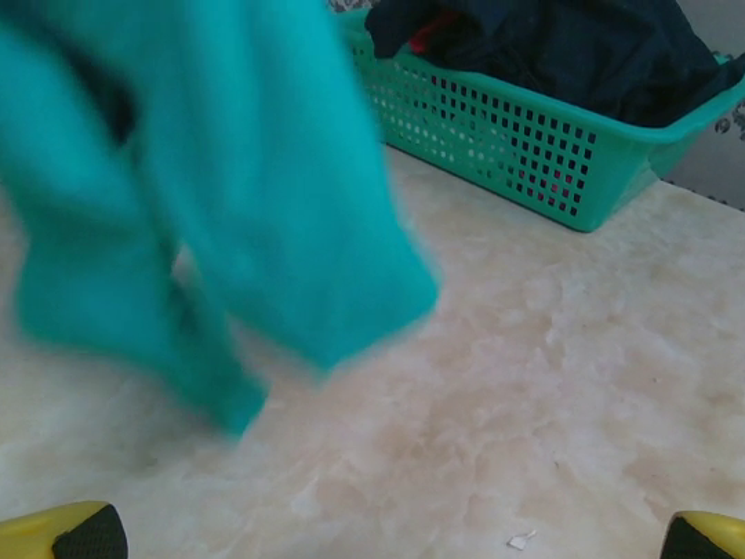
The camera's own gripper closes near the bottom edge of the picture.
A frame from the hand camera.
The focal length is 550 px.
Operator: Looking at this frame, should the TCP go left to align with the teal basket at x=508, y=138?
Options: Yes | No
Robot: No
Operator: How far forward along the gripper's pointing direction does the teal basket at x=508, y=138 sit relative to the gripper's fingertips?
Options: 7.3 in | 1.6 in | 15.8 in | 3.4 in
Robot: 15.8 in
